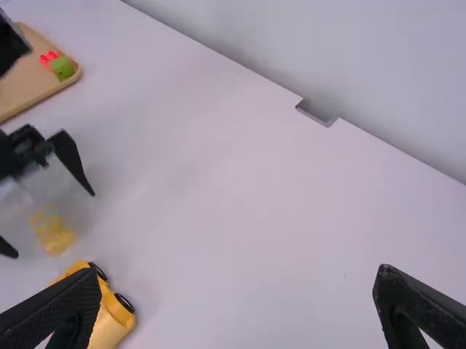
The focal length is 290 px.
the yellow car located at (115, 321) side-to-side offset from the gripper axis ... 11 centimetres to the left
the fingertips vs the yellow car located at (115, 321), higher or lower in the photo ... Higher
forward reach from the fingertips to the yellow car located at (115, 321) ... 11 centimetres
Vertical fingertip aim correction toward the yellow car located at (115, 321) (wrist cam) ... Down
